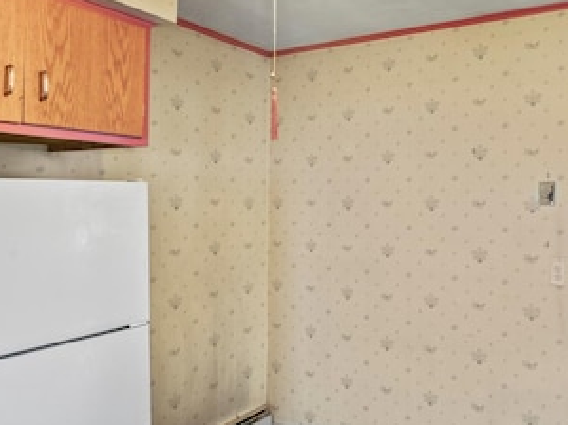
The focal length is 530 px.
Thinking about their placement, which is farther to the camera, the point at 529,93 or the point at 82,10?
the point at 529,93

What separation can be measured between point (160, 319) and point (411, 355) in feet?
4.42

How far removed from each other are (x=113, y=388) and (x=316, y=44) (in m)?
2.27

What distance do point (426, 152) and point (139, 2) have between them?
5.02ft

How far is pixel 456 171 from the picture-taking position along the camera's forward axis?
2.68 metres

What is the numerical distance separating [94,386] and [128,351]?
0.48 ft

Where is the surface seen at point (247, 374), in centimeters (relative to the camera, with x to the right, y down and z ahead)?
(-21, 102, 331)

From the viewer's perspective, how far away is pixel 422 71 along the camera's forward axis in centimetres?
282

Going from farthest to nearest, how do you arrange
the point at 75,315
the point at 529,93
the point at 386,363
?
the point at 386,363 → the point at 529,93 → the point at 75,315

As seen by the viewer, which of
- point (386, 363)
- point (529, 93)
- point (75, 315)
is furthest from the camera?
point (386, 363)

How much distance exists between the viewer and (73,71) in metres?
1.88

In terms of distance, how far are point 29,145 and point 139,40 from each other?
64 cm

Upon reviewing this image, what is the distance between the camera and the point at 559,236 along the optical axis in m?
2.34

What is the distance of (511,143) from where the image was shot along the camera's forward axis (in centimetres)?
251

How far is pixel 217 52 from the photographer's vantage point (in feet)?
10.3

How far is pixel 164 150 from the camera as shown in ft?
9.36

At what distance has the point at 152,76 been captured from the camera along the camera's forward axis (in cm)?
279

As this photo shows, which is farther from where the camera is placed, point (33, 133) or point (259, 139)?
point (259, 139)

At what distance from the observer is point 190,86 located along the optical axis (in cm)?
299

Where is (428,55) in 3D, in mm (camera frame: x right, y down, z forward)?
(778, -820, 2799)

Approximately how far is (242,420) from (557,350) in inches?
74.9

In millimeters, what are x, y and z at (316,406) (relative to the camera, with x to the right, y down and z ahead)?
(210, 1209, 3187)

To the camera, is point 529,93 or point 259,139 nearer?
point 529,93
